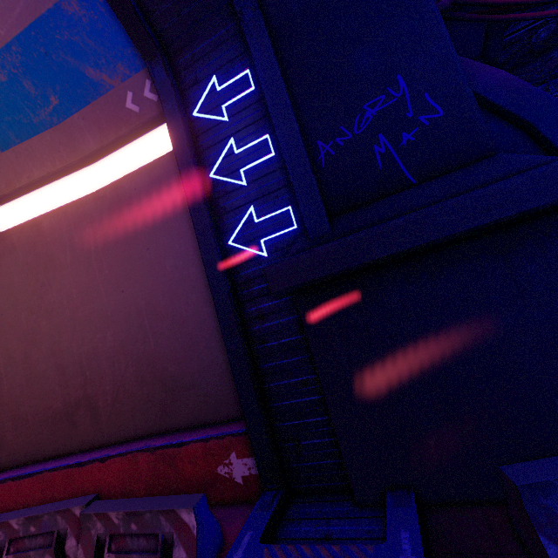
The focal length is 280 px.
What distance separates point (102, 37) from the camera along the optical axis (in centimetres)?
593

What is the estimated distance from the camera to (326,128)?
4914mm

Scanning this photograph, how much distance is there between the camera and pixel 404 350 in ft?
13.3

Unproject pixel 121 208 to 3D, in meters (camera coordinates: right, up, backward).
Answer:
(-3.98, 1.77, -7.05)

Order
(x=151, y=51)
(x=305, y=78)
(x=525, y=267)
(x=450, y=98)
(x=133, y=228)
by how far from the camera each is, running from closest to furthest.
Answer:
(x=525, y=267), (x=450, y=98), (x=305, y=78), (x=151, y=51), (x=133, y=228)

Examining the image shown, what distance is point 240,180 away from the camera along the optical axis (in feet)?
17.8

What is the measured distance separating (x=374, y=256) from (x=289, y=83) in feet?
12.2

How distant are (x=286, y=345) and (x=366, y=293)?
5.72 ft

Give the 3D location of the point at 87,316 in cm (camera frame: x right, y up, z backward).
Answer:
(-491, -97, -716)

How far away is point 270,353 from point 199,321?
2.06 meters

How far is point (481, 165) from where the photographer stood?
4.02 m

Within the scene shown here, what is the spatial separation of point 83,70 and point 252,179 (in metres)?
4.87

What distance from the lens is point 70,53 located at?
6.10m

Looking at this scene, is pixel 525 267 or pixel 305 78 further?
pixel 305 78

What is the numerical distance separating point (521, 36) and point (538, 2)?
10.2 meters

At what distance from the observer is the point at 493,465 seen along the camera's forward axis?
3664 millimetres

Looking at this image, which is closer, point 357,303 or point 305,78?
point 357,303

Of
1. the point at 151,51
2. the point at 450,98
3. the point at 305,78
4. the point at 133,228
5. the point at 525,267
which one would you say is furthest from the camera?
the point at 133,228

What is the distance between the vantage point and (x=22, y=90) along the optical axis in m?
6.54

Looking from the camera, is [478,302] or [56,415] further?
[56,415]

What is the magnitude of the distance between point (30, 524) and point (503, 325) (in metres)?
8.77

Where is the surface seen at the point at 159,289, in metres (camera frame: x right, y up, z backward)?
(-2.83, -0.24, -6.64)

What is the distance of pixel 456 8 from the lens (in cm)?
601
